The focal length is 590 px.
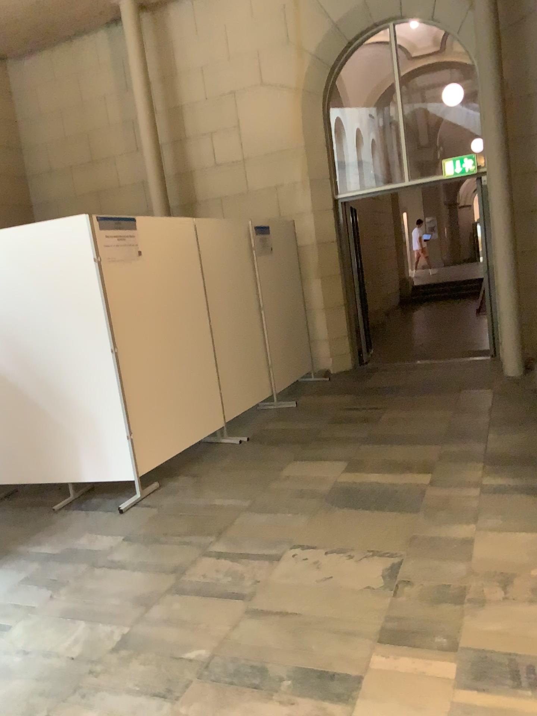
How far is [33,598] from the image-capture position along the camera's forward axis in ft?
9.63

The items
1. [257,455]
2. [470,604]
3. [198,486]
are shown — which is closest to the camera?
[470,604]

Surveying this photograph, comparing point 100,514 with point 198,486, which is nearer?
point 100,514

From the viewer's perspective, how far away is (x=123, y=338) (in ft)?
13.3

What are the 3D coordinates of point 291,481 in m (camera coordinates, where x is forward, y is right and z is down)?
(4.01, 0.14, 0.85)

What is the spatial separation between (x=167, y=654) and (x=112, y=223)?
9.17 ft

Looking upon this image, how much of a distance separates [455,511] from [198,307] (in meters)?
2.61

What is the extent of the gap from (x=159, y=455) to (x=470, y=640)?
8.82 ft

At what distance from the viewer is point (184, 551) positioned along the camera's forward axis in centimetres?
321

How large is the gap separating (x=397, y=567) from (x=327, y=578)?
329 millimetres

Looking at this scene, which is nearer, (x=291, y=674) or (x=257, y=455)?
(x=291, y=674)

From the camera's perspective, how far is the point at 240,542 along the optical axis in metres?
3.21

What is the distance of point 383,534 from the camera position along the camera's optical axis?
10.1ft

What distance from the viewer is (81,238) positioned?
3.87 meters

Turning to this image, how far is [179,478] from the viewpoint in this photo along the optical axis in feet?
14.3

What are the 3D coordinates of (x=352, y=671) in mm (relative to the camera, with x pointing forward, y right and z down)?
(2104, 294, 1121)

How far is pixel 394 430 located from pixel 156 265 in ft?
7.38

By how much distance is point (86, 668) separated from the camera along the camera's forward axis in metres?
2.32

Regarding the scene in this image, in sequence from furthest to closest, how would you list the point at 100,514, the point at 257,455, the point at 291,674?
1. the point at 257,455
2. the point at 100,514
3. the point at 291,674

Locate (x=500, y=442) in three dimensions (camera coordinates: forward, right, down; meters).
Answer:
(4.16, 1.62, 0.60)

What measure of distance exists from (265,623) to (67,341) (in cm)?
241

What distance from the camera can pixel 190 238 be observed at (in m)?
4.79

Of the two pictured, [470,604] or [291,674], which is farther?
[470,604]
